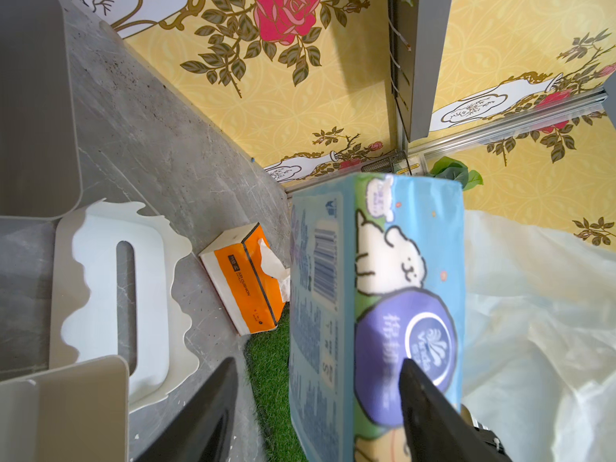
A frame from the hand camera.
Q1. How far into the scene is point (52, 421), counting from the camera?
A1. Roughly 209 mm.

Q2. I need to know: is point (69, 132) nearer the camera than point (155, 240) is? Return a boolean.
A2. true

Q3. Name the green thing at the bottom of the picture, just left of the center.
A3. A patch of artificial grass

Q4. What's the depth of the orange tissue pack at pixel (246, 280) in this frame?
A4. The orange tissue pack at pixel (246, 280) sits about 422 mm away.

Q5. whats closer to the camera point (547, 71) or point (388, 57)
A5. I'd say point (388, 57).

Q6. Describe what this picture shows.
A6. A gripper's dark fingers are at a light blue pack with cartoon animals on it, above a grey surface with an orange and white tissue box, a white scalloped tray and some plastic bins, against yellow floral wallpaper.

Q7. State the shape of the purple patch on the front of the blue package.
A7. It is roughly oval.

